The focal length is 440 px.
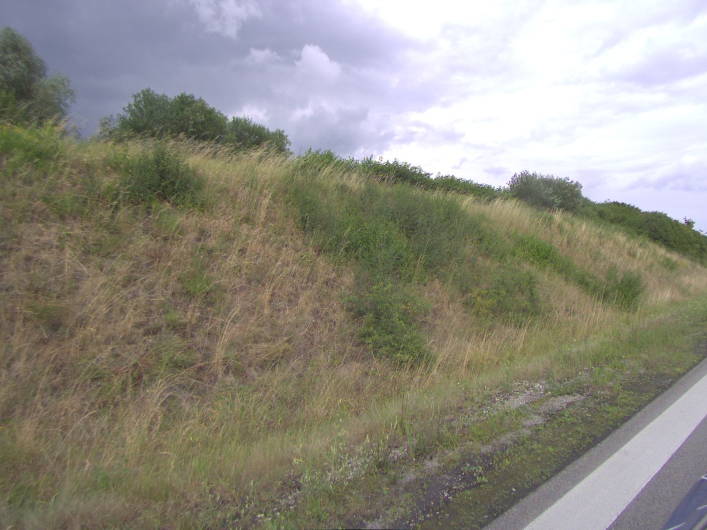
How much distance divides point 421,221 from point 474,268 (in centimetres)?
188

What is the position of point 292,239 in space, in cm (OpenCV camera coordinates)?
(-132, -54, 953)

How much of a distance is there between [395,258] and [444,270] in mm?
2025

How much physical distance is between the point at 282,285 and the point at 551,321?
279 inches

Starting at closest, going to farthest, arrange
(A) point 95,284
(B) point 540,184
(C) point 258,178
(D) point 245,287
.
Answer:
(A) point 95,284, (D) point 245,287, (C) point 258,178, (B) point 540,184

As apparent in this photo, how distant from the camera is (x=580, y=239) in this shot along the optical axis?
23.1 metres

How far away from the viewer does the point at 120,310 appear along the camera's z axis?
5.95m

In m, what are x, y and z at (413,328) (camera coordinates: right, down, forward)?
(1.17, 1.20, 8.52)

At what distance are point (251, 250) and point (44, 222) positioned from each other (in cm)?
318

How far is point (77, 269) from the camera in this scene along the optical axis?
6.20 meters

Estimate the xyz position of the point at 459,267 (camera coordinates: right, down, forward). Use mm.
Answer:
(2711, 62, 11100)

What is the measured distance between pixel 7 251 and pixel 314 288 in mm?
4551

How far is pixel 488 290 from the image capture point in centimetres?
1019

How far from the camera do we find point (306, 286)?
817 cm

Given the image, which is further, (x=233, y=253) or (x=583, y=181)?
(x=583, y=181)

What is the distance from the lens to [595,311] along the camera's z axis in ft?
45.0

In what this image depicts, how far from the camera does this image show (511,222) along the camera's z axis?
20.1 metres

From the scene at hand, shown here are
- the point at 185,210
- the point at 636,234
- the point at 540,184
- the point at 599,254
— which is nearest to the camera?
the point at 185,210

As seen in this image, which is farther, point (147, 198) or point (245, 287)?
point (147, 198)

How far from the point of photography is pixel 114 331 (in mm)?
5575

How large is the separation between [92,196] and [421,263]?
6.96 meters

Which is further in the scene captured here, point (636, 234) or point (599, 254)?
point (636, 234)

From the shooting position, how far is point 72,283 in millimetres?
5959
